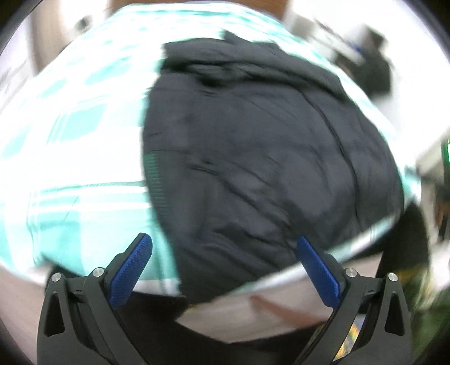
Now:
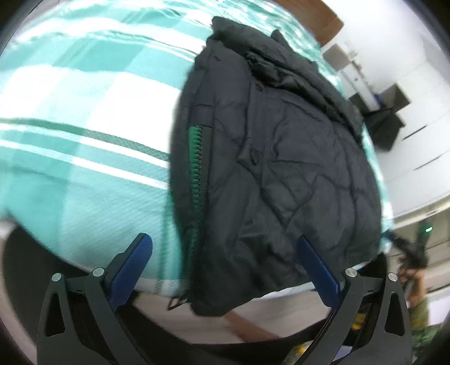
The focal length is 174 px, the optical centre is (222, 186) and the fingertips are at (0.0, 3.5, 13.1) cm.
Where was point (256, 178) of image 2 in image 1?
[216, 175]
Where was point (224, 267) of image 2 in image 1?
[195, 257]
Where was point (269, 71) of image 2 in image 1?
[212, 74]
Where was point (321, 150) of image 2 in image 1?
[286, 124]
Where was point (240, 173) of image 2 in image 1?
[192, 179]
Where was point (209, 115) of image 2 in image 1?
[161, 140]
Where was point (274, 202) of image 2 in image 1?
[240, 190]
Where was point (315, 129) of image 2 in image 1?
[275, 106]
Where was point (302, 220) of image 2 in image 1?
[277, 197]
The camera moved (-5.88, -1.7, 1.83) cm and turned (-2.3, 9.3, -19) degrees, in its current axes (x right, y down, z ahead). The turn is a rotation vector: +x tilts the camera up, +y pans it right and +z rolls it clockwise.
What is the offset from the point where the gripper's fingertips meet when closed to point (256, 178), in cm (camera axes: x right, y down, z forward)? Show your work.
Match in image 1: (216, 175)
Lens distortion: small
Corrected for the turn = (216, 175) rotated by (2.3, -9.3, 19) degrees = (193, 162)
Disparity in x = 193 - 256 = -63 px
Pixels from centre = 193 - 222 = -29 px
Depth = (focal length * move right - pixels from centre * move ahead) / disparity = (174 * (-5.88) - (-29) * 1.83) / (-63) = (-1023.12 - (-53.07)) / (-63) = -970.05 / (-63) = 15.4 cm
Right of the camera = (x - centre x) * depth / focal length = (256 - 222) * 15.4 / 174 = 3.0 cm
Down from the camera = (y - centre y) * depth / focal length = (178 - 186) * 15.4 / 174 = -0.7 cm
Offset = (right, down, depth) - fingertips = (3.0, -0.7, 15.4) - (0.0, 3.5, 13.1) = (3.0, -4.2, 2.3) cm
Between the fingers? no
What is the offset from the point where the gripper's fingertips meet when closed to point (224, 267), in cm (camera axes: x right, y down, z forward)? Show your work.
Match in image 1: (195, 257)
Lens distortion: small
Corrected for the turn = (195, 257) rotated by (2.3, -9.3, 19) degrees = (144, 235)
Disparity in x = 144 - 224 = -80 px
Pixels from centre = 144 - 222 = -78 px
Depth = (focal length * move right - pixels from centre * move ahead) / disparity = (174 * (-5.88) - (-78) * 1.83) / (-80) = (-1023.12 - (-142.74)) / (-80) = -880.38 / (-80) = 11.0 cm
Right of the camera: about 0.1 cm
Down from the camera: about 5.6 cm
Offset = (right, down, depth) - fingertips = (0.1, 5.6, 11.0) - (0.0, 3.5, 13.1) = (0.1, 2.1, -2.1) cm
Between the fingers? maybe
